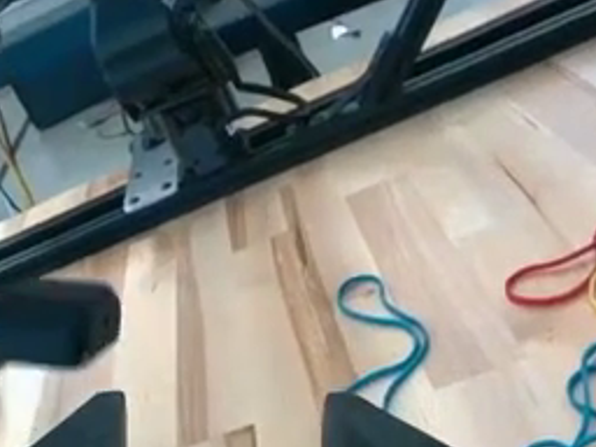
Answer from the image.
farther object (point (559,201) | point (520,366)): point (559,201)
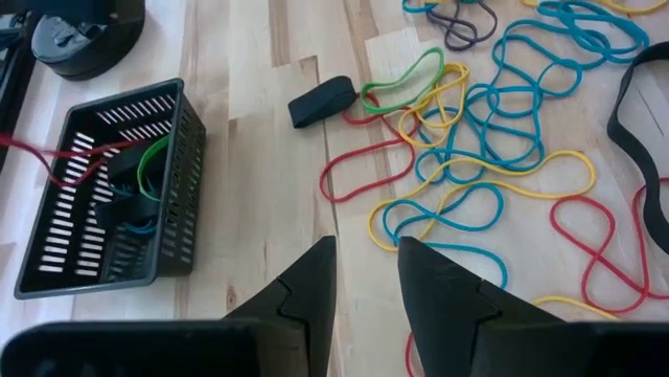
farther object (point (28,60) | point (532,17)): point (28,60)
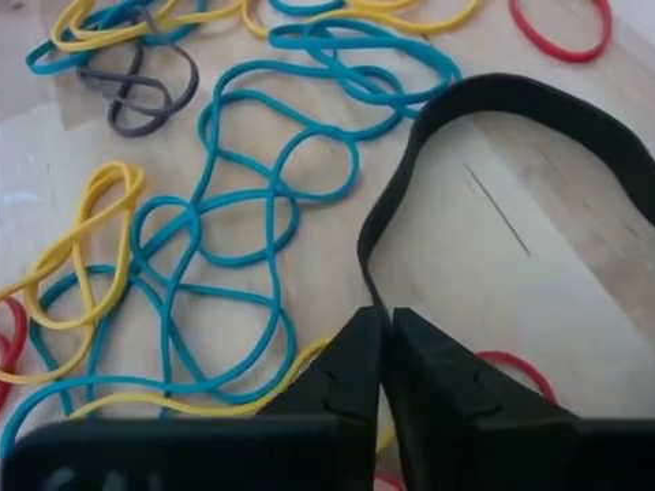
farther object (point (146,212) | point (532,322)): point (146,212)
